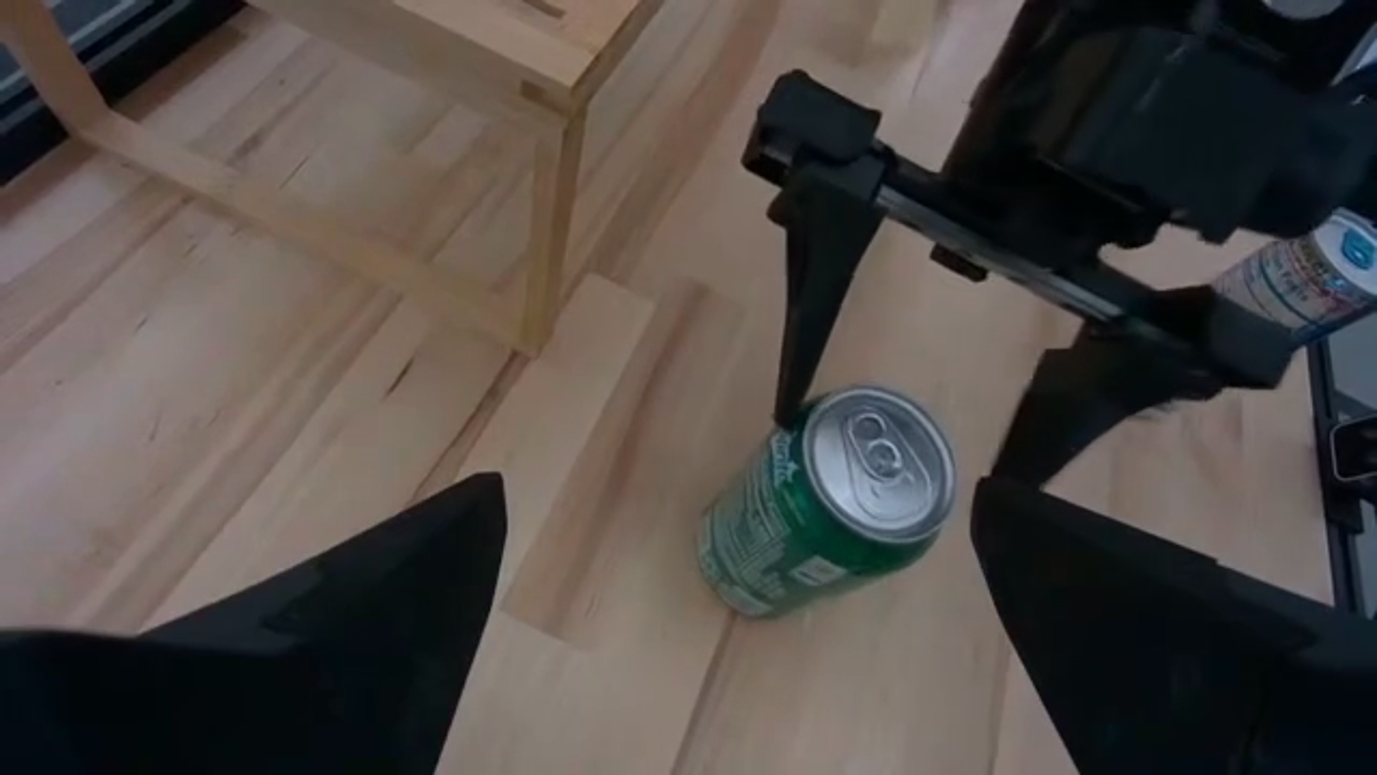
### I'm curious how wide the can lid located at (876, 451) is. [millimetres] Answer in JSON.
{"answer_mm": 53}

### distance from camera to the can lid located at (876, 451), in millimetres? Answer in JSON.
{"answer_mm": 225}

